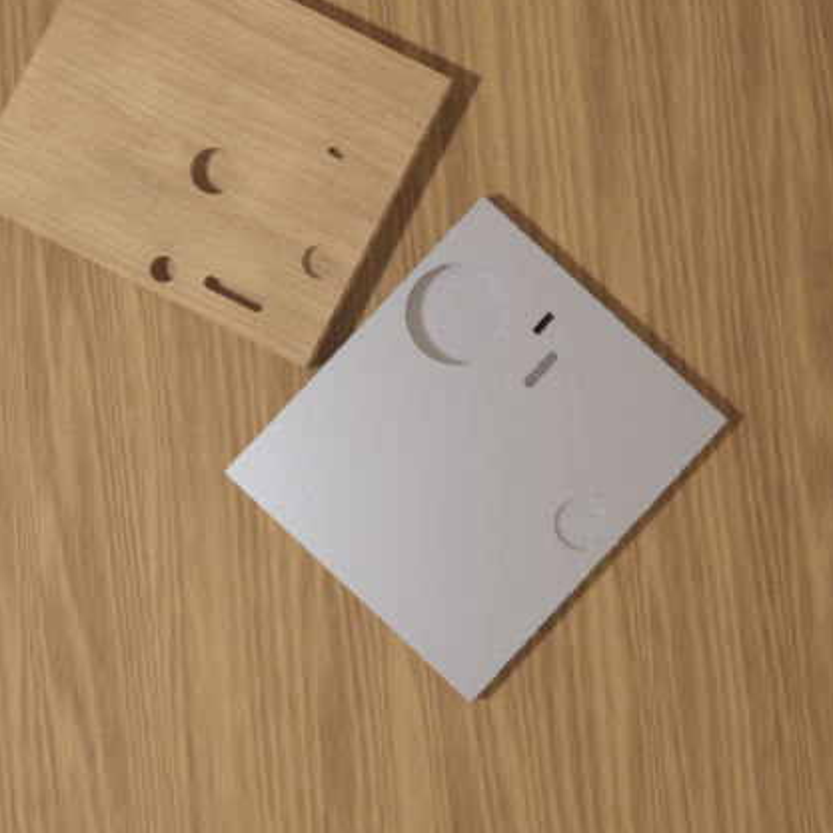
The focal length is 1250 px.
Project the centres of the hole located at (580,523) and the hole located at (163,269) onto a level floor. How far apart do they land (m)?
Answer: 0.25 metres
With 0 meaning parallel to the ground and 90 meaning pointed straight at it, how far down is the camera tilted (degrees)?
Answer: 89°
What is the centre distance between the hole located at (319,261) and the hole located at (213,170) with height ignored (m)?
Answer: 0.07 metres
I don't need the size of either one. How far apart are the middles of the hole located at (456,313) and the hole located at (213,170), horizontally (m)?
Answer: 0.14 metres
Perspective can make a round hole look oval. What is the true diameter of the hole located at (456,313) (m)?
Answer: 0.05 metres
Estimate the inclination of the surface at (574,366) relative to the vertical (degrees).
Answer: 90°
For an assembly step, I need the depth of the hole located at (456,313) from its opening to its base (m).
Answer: 0.01 metres
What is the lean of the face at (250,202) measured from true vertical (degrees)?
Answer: 90°
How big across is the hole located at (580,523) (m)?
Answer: 0.03 metres
